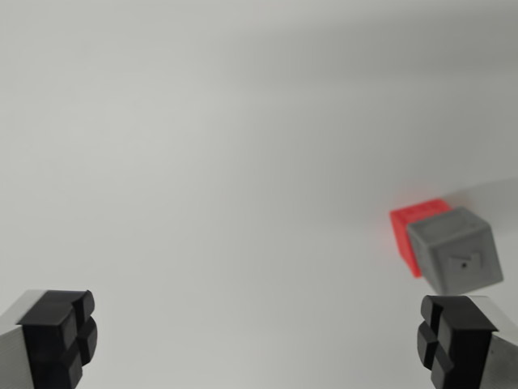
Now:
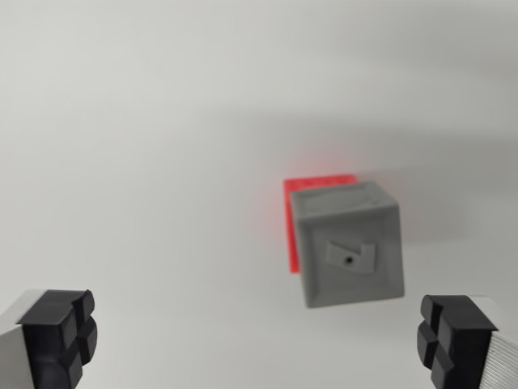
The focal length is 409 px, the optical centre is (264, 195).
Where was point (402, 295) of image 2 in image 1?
[502, 279]
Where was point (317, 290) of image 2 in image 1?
[446, 288]
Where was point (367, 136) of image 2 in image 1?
[445, 170]
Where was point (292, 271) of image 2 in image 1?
[415, 275]
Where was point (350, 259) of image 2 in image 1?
[464, 264]
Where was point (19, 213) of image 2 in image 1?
[210, 271]
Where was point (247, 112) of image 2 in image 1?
[356, 172]
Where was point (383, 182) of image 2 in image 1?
[463, 199]
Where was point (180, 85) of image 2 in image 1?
[308, 164]
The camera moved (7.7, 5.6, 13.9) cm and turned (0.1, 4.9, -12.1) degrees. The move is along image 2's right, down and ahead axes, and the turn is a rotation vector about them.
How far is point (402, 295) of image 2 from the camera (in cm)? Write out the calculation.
In image 1: (502, 279)
Lens distortion: small
With the camera's turn undone = (502, 279) rotated by (-0.1, -4.9, 12.1) degrees = (436, 319)
Disparity in x = 436 − 402 = 34 px
Pixels from centre = 436 − 264 = 172 px
Depth = (focal length × move right − pixels from centre × move ahead) / disparity = (409 × 7.7 − 172 × 13.9) / 34 = (3149.3 − 2390.8) / 34 = 758.5 / 34 = 22.3 cm
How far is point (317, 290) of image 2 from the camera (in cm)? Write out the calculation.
In image 1: (446, 288)
Lens distortion: small
With the camera's turn undone = (446, 288) rotated by (-0.1, -4.9, 12.1) degrees = (383, 317)
Disparity in x = 383 − 317 = 66 px
Pixels from centre = 383 − 264 = 119 px
Depth = (focal length × move right − pixels from centre × move ahead) / disparity = (409 × 7.7 − 119 × 13.9) / 66 = (3149.3 − 1654.1) / 66 = 1495.2 / 66 = 22.7 cm
